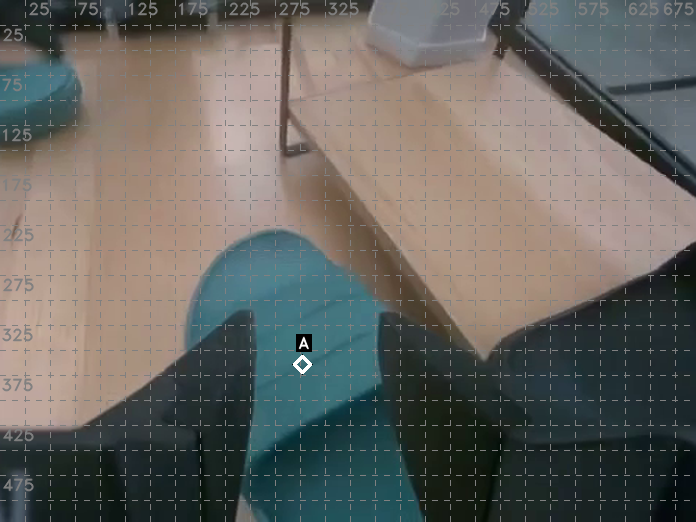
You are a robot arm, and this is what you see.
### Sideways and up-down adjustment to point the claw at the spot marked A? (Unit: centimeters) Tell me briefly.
Translate 0.1 centimetres to the left and 5.6 centimetres down.

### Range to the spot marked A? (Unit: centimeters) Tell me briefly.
The depth is 19.9 centimetres.

